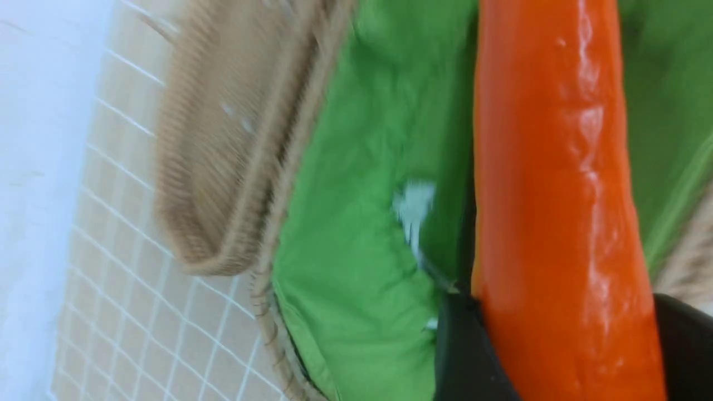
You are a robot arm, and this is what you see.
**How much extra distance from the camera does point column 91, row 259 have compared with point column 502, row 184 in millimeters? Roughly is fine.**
~428 mm

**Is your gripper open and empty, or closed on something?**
Closed on something

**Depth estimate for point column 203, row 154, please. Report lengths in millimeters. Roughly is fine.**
~354 mm

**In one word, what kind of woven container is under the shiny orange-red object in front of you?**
Basket

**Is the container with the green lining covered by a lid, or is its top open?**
Its top is open.

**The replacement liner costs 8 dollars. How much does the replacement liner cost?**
8 dollars

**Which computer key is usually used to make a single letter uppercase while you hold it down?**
The Shift key

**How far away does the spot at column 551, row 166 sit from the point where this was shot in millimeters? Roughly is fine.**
~95 mm

